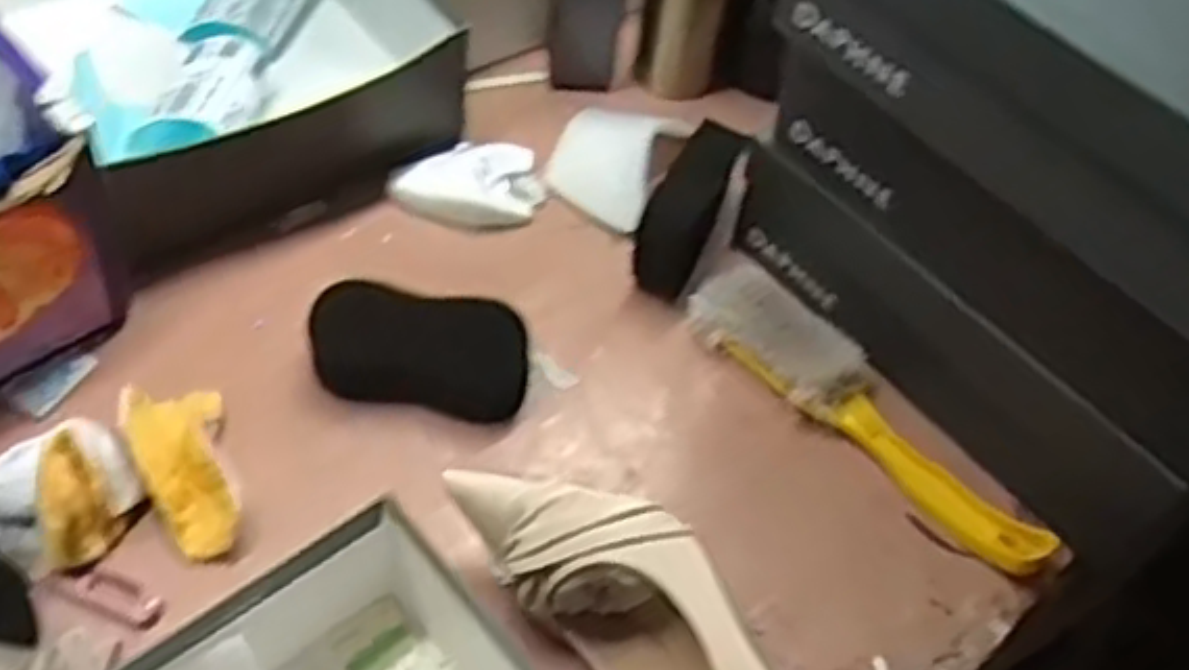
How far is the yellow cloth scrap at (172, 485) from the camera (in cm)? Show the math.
Edge pixels: (167, 398), (196, 563)
True span ≈ 8.8 cm
Apparent span = √((196 - 167)² + (563 - 398)²) = 168 px
Focal length ≈ 1220 px
Depth = focal length × true span / apparent span = 1220 × 8.8 / 168 = 63.9 cm
